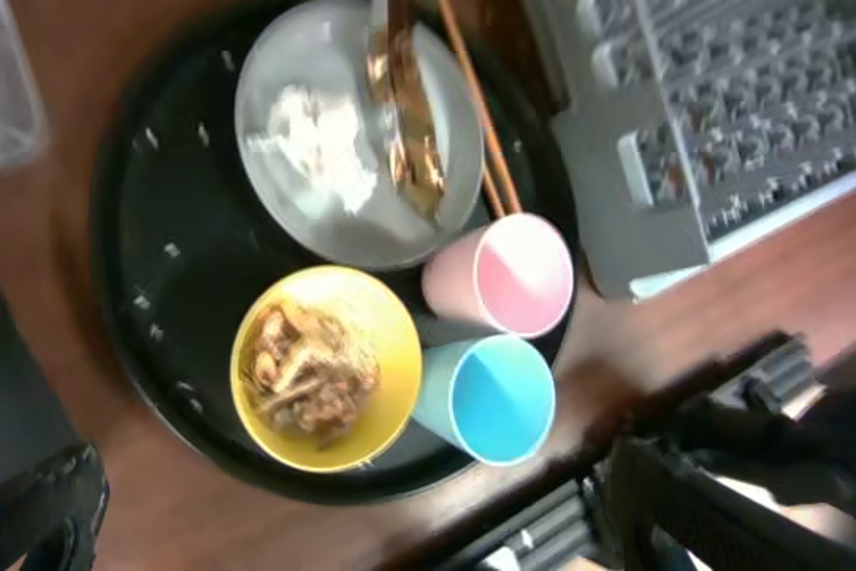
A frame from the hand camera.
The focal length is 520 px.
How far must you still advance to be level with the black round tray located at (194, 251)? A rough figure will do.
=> It's 23cm.
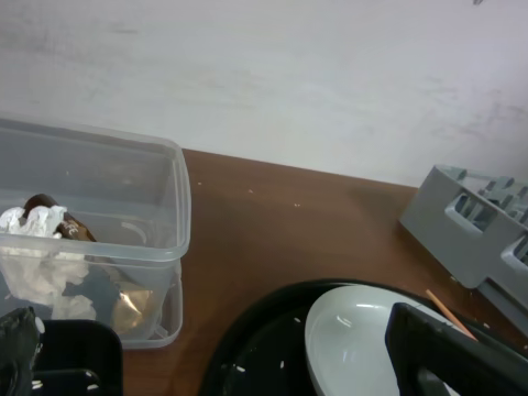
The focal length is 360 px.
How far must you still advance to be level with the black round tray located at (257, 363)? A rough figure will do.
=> It's 13cm.
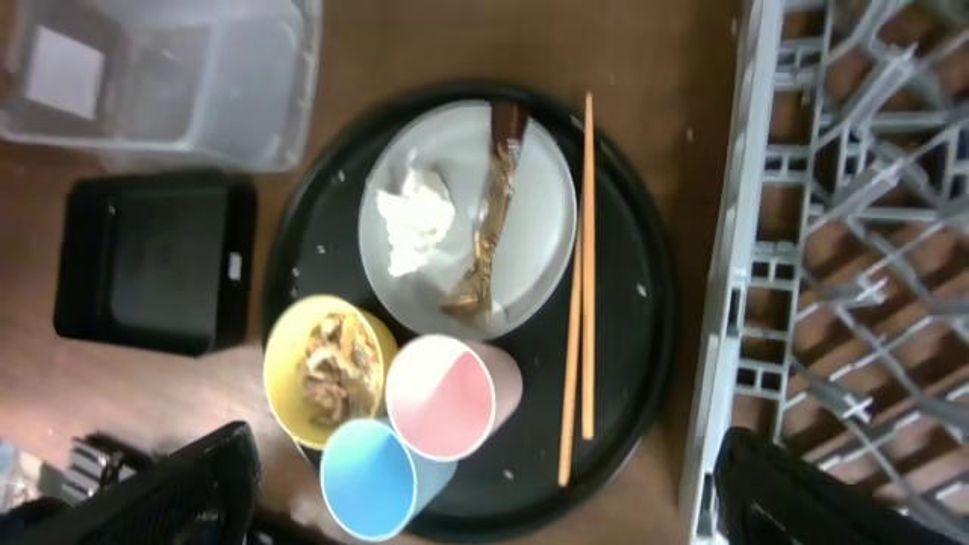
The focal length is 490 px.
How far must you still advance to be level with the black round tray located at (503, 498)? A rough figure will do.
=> It's 19cm.
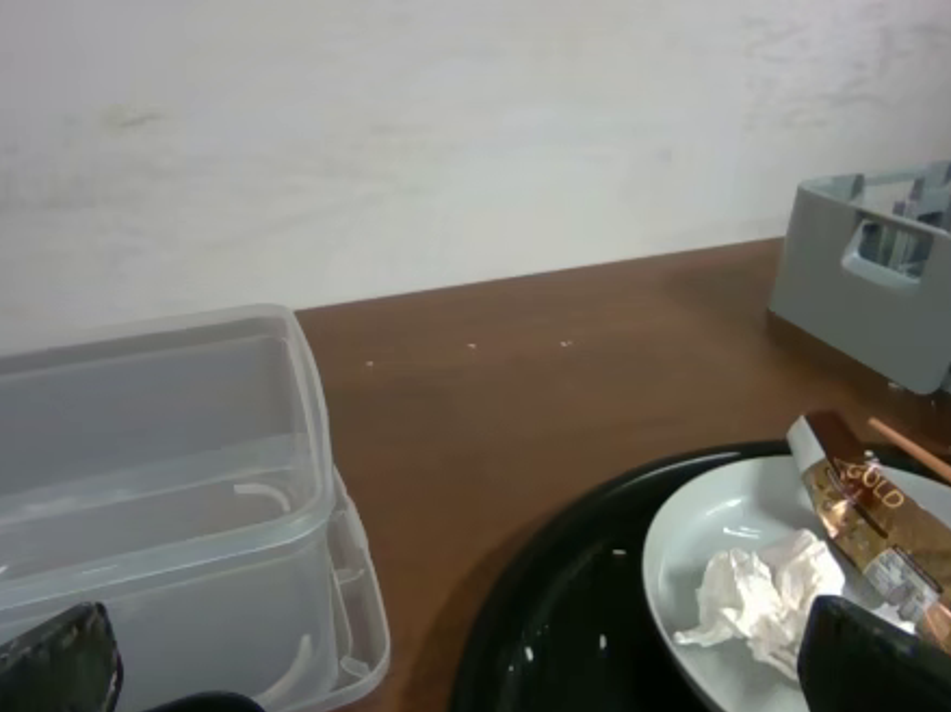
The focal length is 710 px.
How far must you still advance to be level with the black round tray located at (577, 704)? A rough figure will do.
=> It's 12cm.
